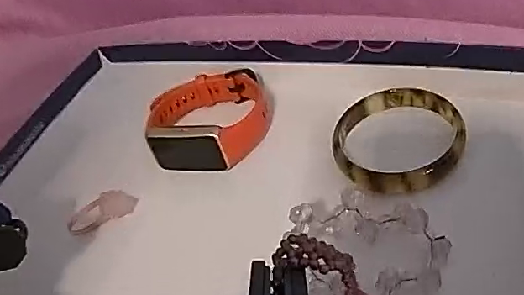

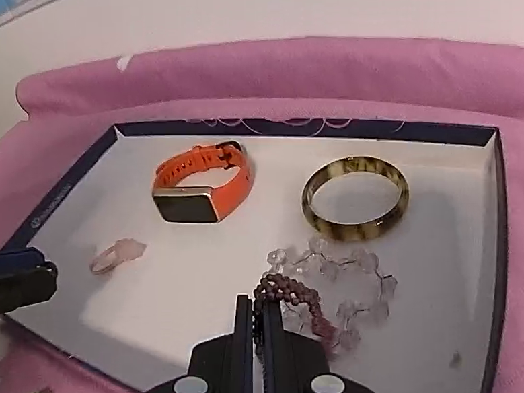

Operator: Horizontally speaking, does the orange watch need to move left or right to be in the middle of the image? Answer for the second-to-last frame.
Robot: right
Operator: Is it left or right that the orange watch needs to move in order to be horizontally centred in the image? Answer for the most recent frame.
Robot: right
